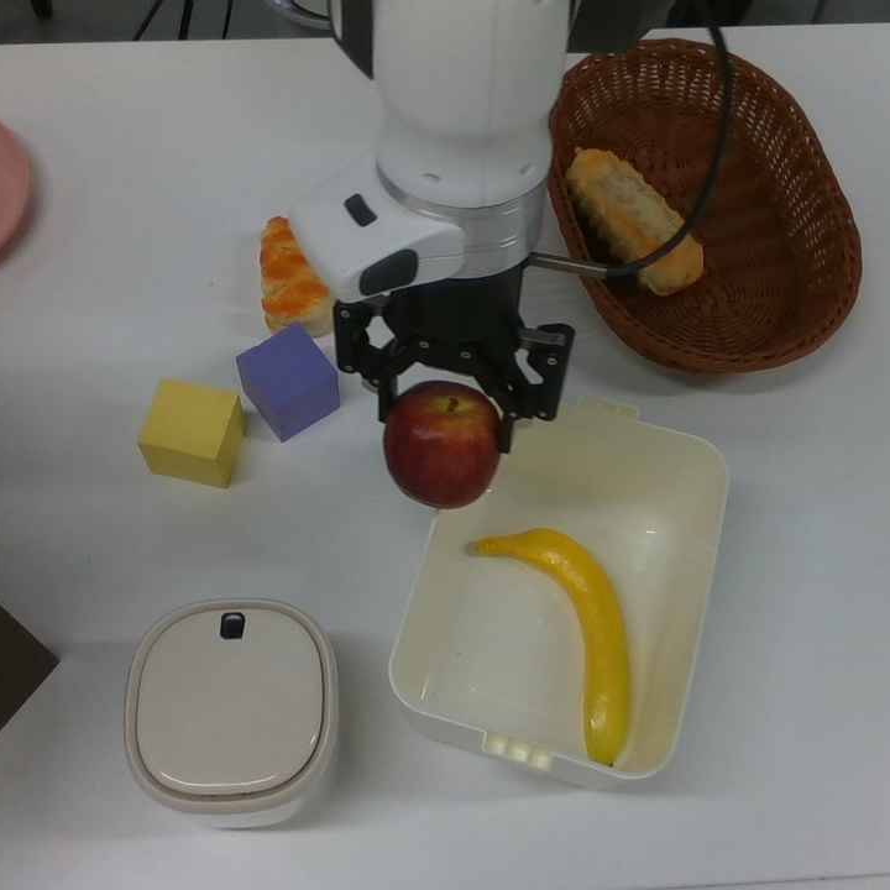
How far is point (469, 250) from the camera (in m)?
0.54
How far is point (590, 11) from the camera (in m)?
0.54
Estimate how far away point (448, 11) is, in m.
0.44
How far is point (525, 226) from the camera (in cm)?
54.5
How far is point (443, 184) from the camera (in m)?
0.51
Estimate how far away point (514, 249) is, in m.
0.55
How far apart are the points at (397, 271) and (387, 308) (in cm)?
10.1
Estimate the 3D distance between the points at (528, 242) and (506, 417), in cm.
14.7
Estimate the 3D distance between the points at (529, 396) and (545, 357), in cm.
5.1
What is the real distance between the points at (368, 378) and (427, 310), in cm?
11.0
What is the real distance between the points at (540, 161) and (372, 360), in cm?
20.3
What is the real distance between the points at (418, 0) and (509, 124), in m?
0.07
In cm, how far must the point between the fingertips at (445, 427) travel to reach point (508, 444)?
4.5
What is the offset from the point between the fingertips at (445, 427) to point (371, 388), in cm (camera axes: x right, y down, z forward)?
-4.8, -2.4, -1.9
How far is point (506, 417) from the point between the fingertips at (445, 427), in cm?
5.8
